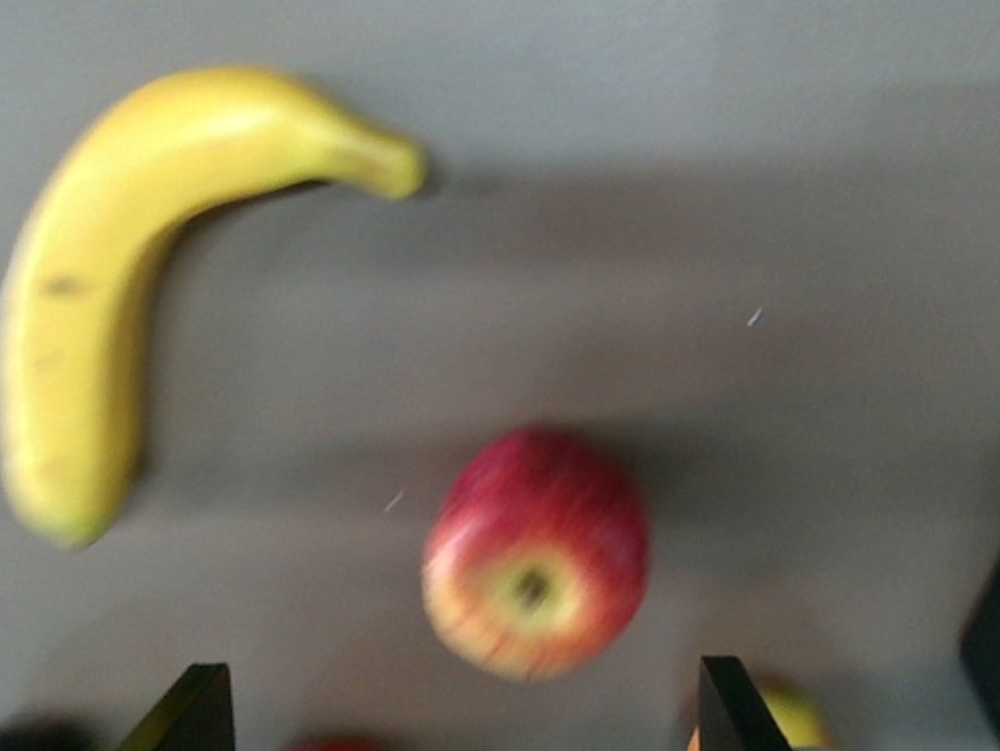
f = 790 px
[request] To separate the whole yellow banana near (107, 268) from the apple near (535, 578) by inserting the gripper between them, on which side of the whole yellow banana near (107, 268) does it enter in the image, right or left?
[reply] Right.
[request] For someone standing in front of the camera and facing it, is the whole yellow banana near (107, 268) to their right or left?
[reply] Right.
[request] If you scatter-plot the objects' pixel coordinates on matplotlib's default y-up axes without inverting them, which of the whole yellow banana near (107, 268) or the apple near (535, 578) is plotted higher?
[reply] The apple.
